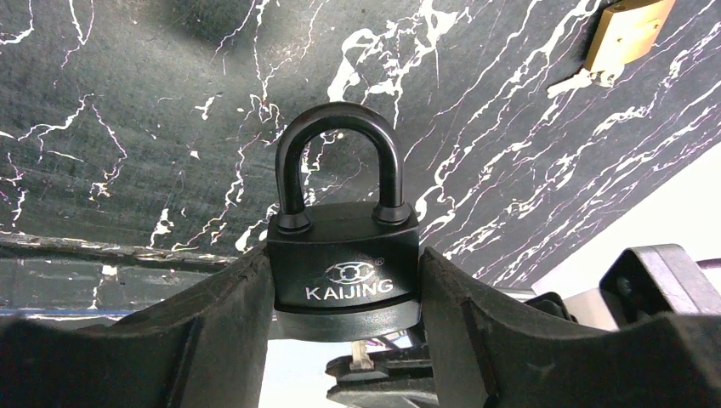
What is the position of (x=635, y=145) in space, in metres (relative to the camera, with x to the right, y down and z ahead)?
(0.320, -0.070, 0.412)

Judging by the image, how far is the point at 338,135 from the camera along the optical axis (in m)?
0.26

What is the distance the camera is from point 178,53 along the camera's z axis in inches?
7.46

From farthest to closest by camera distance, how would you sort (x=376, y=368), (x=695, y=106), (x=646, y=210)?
(x=646, y=210)
(x=695, y=106)
(x=376, y=368)

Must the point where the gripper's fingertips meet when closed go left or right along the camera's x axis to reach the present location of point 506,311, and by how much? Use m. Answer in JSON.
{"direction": "right", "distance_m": 0.036}

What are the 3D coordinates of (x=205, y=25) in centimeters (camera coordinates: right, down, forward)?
(-7.5, -9.2, 18.4)

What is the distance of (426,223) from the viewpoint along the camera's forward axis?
385 mm

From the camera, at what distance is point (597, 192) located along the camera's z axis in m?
0.47

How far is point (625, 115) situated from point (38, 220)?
0.50 metres

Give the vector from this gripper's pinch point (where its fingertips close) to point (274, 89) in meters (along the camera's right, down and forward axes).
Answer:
(-0.046, -0.089, 0.073)

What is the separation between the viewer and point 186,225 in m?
0.28

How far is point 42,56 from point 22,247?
0.476ft

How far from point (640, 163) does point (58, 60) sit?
1.863ft

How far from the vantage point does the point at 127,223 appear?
258 mm

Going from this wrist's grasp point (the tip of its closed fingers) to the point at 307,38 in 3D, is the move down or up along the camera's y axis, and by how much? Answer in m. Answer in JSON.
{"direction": "up", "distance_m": 0.113}

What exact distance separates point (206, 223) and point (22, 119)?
12.5 centimetres

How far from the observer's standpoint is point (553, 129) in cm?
34.1

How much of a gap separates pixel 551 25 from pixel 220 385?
0.29 m

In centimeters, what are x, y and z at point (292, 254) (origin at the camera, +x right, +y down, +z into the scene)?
(-2.0, 1.6, 12.3)

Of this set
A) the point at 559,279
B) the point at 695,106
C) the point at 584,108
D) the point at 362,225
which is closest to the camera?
the point at 362,225

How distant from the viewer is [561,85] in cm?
30.0

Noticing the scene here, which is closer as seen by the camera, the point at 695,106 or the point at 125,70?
the point at 125,70

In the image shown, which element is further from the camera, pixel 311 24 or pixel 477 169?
pixel 477 169

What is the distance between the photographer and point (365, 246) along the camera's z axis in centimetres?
12.2

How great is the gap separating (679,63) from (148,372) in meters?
0.46

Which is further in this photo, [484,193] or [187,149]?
[484,193]

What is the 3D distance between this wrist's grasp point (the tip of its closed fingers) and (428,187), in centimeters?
20.8
